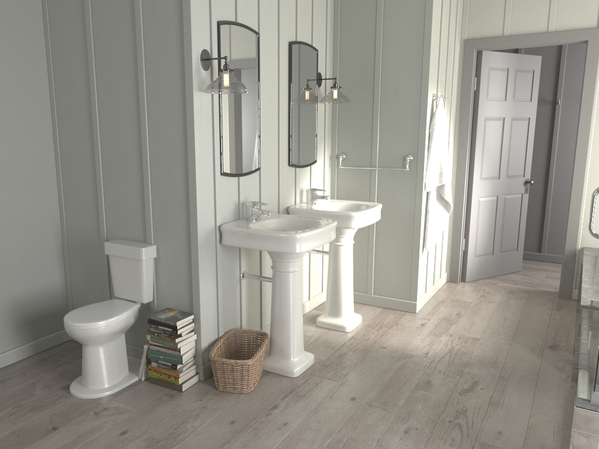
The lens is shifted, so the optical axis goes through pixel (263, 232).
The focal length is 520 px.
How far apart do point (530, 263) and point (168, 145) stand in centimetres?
445

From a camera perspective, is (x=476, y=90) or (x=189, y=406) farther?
(x=476, y=90)

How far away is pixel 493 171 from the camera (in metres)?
4.83

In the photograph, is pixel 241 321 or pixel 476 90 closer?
pixel 241 321

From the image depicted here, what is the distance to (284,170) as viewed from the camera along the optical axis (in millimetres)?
3614

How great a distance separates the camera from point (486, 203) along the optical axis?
485 cm

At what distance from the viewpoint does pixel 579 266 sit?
4350 mm

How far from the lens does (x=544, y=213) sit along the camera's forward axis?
219 inches

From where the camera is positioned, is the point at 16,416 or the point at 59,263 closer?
the point at 16,416

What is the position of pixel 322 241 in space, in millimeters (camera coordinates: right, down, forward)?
(333, 49, 2930)

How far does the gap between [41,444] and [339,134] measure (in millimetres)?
3019

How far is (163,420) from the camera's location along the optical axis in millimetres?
2619

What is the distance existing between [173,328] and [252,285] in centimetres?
74

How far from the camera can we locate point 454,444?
2.40m

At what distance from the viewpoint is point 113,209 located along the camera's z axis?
3.19 metres

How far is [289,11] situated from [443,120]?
1416mm

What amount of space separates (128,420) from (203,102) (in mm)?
1702

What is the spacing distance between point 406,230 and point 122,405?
2452 millimetres

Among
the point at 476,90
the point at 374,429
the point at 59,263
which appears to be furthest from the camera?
the point at 476,90

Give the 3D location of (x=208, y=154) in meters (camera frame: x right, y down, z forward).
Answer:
(-0.30, -0.44, 2.87)

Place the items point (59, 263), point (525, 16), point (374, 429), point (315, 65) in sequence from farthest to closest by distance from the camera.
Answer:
1. point (525, 16)
2. point (315, 65)
3. point (59, 263)
4. point (374, 429)

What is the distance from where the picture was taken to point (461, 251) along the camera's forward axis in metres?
4.86

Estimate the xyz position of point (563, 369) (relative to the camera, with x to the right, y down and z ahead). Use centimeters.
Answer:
(182, 83, 314)
